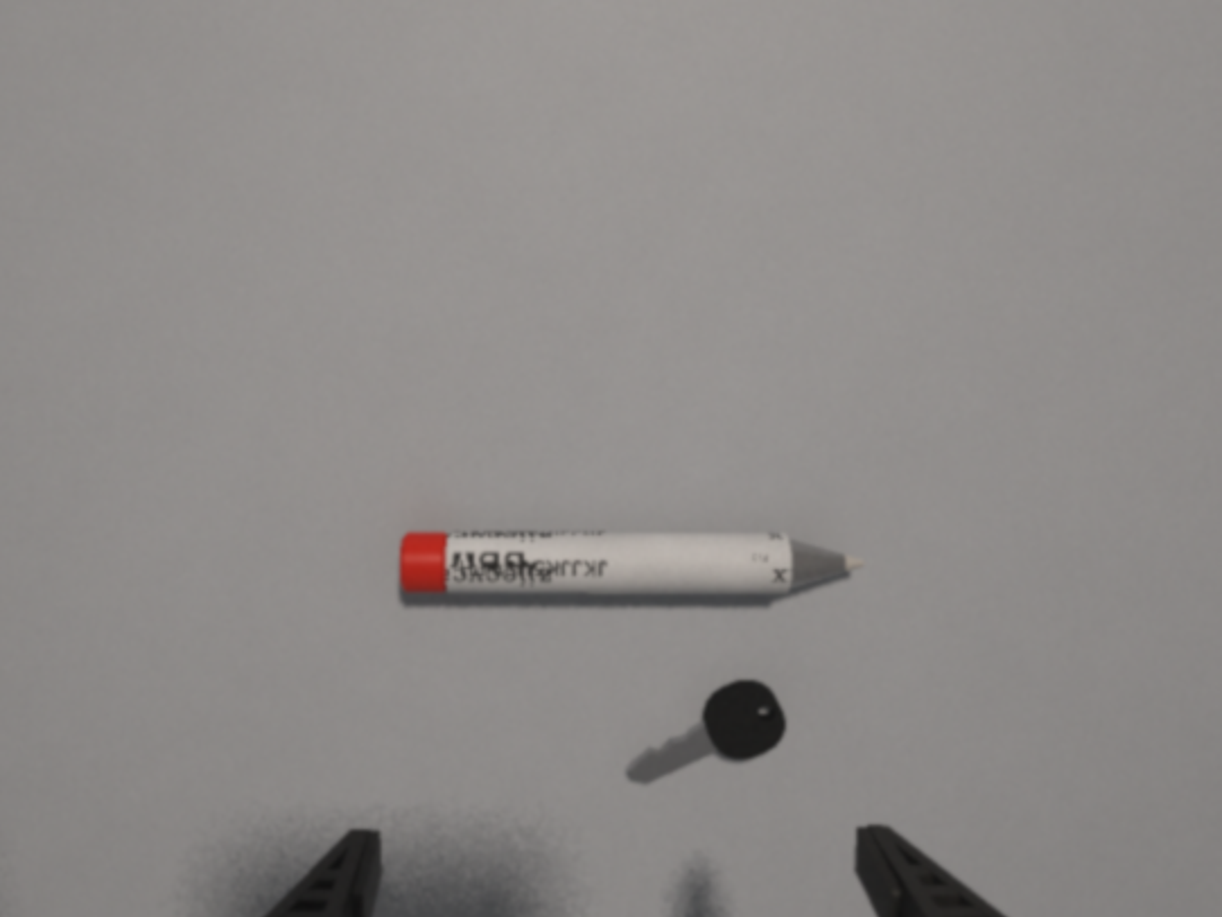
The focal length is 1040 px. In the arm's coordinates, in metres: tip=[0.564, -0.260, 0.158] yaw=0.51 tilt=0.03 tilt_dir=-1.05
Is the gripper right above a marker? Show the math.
Marker: at (613, 563)
Where the gripper would land: (590, 609)
Gap right in the image ≈ 0.004 m
Gap up in the image ≈ 0.016 m
Image right, in the arm's axes = (cos(yaw), sin(yaw)) = (cos(0.51), sin(0.51)) = (0.873, 0.488)
Image up, in the arm's axes = (-sin(yaw), cos(yaw)) = (-0.488, 0.873)
Move = gap right × image right + gap up × image up = 0.004 × (0.873, 0.488) + 0.016 × (-0.488, 0.873) = (-0.004, 0.016) m
New position = tip + move = (0.564, -0.260) + (-0.004, 0.016) = (0.560, -0.244) m
Distance to move = √((-0.004)² + 0.016²) = 0.016 m
Lined up (within 0.02 m)? 0.016 < 0.02, so yes
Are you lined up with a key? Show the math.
Key: at (719, 730)
Where the gripper would land: (590, 609)
Gap right in the image ≈ 0.030 m
Gap up in the image ≈ -0.030 m
Image right, in the arm's axes = (cos(yaw), sin(yaw)) = (cos(0.51), sin(0.51)) = (0.873, 0.488)
Image up, in the arm's axes = (-sin(yaw), cos(yaw)) = (-0.488, 0.873)
Move = gap right × image right + gap up × image up = 0.030 × (0.873, 0.488) + (-0.030) × (-0.488, 0.873) = (0.041, -0.012) m
New position = tip + move = (0.564, -0.260) + (0.041, -0.012) = (0.605, -0.272) m
Distance to move = √(0.041² + (-0.012)²) = 0.043 m
Lined up (within 0.02 m)? 0.043 ≥ 0.02, so no
